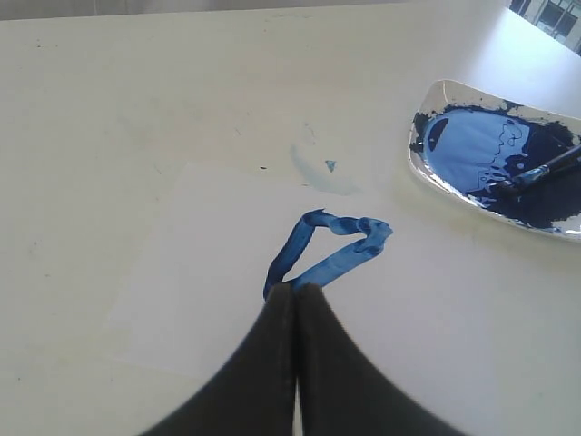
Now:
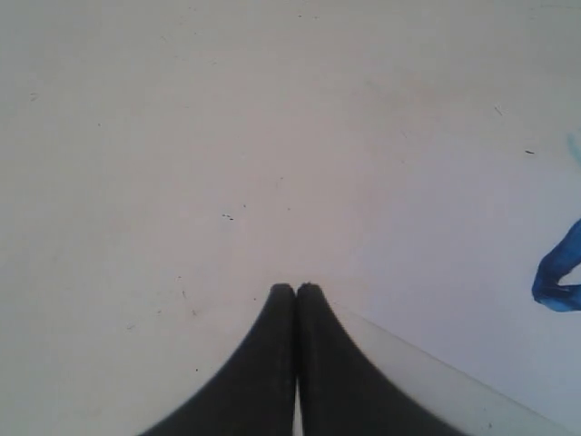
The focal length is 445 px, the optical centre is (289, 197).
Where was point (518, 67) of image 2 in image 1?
[254, 85]
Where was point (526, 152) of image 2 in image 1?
[260, 168]
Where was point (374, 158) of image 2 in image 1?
[132, 201]
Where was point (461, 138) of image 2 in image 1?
[208, 165]
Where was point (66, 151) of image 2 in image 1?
out of view
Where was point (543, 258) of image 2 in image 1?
[272, 262]
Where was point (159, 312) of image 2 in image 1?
out of view
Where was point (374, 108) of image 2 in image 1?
[128, 147]
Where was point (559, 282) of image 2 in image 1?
[283, 280]
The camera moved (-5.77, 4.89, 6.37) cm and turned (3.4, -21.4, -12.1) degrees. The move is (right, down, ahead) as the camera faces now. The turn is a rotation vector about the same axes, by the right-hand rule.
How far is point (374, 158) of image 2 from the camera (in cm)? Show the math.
Same point in image 1: (132, 201)
Lens distortion: small
Without the rotation = (132, 201) rotated by (-3.4, 21.4, 12.1) degrees = (303, 212)
Disparity in x = 303 - 374 = -71 px
Pixels from centre = 303 - 289 = 14 px
Depth = (focal length · move right - pixels from centre · move ahead) / disparity = (445 · (-5.77) - 14 · 6.37) / (-71) = (-2567.65 - 89.18) / (-71) = -2656.83 / (-71) = 37.4 cm
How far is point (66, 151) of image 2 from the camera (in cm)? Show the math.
Same point in image 1: out of view, so can't triangulate
Depth by eye ≈ 37.6 cm
